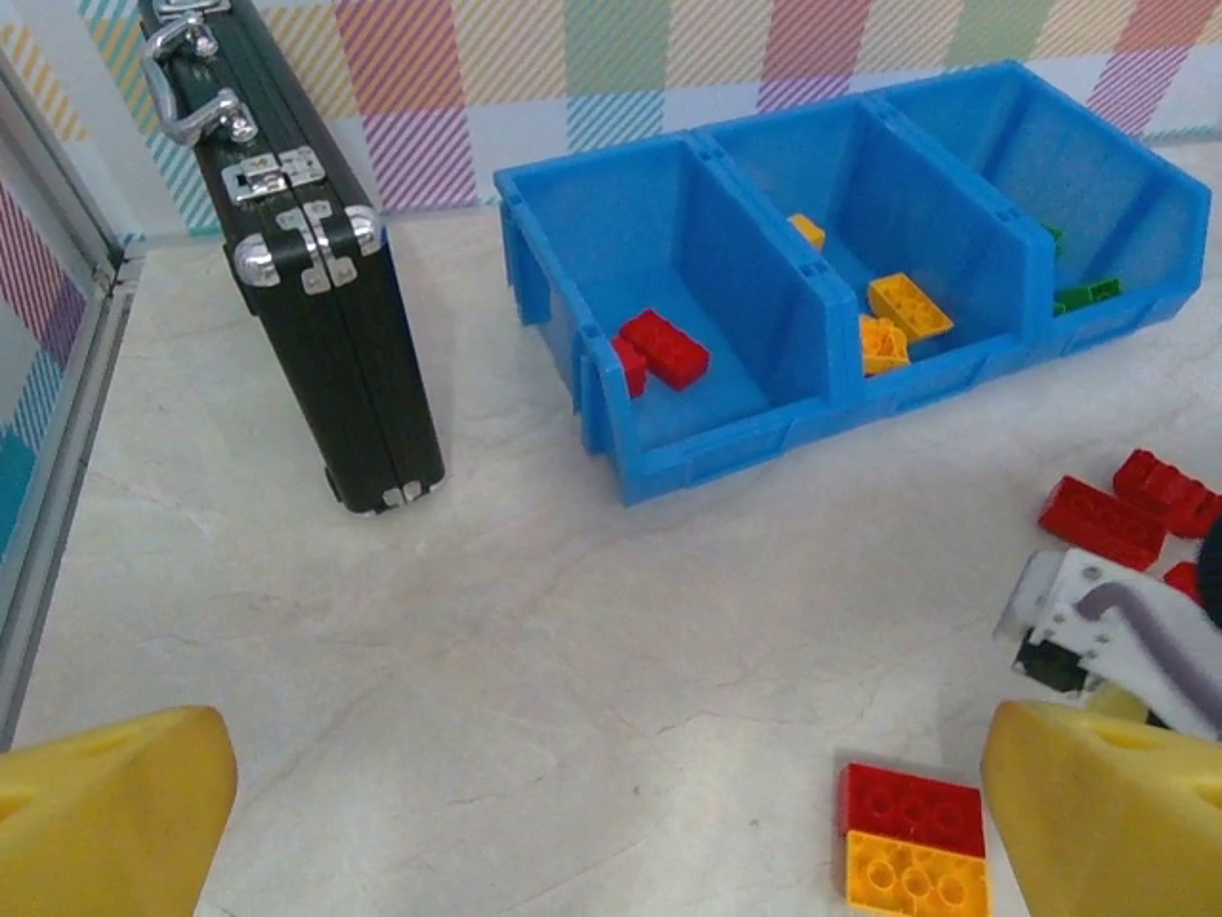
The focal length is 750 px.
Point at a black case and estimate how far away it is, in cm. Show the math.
Position in the image: (308, 253)
Endpoints: (232, 270), (368, 206)
Apparent span = √((368 - 232)² + (270 - 206)²) = 150 px
Real span ≈ 6.3 cm
Depth = focal length × real span / apparent span = 750 × 6.3 / 150 = 31.5 cm
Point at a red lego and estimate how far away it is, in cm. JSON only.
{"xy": [1089, 516], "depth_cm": 46.2}
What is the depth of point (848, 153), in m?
0.600
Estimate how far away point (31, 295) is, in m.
0.581
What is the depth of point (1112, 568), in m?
0.278
